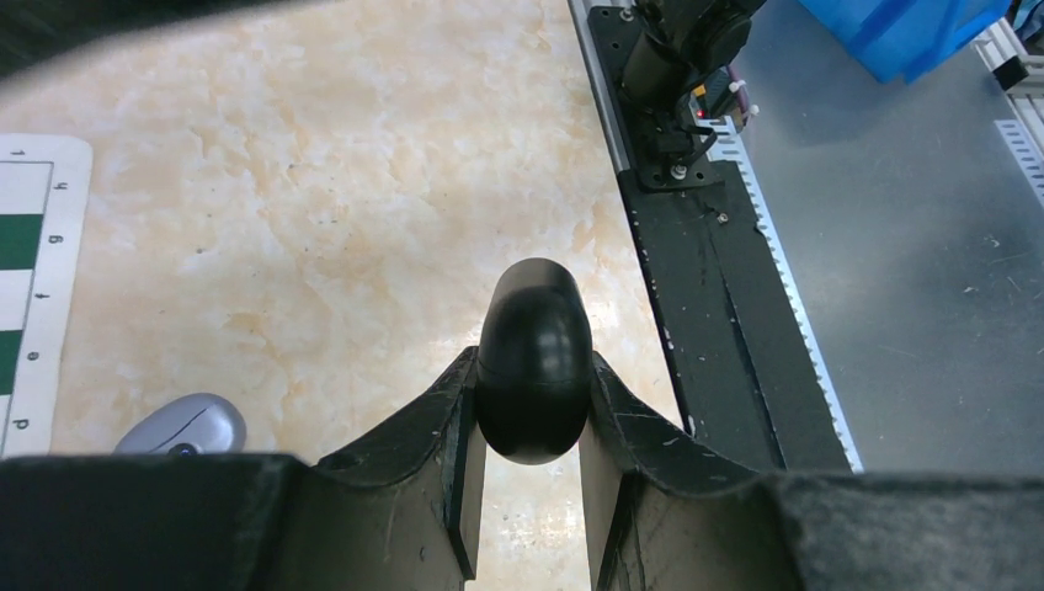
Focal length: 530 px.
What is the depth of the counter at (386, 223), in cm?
35.8
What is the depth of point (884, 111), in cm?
54.9
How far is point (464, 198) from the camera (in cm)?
39.8
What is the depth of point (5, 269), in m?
0.306
